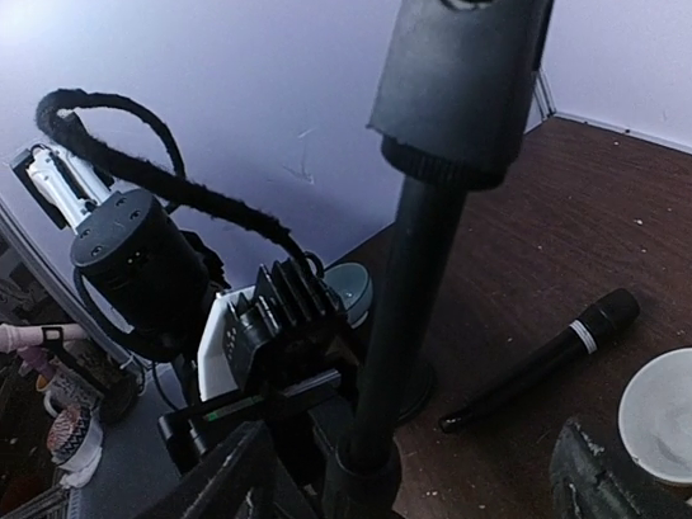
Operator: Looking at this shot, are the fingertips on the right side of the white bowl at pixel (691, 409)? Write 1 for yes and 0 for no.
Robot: 0
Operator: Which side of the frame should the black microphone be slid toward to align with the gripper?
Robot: left
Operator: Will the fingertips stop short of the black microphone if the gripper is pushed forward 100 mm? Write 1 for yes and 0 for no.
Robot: 1
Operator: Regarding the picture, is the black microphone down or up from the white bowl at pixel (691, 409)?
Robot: up
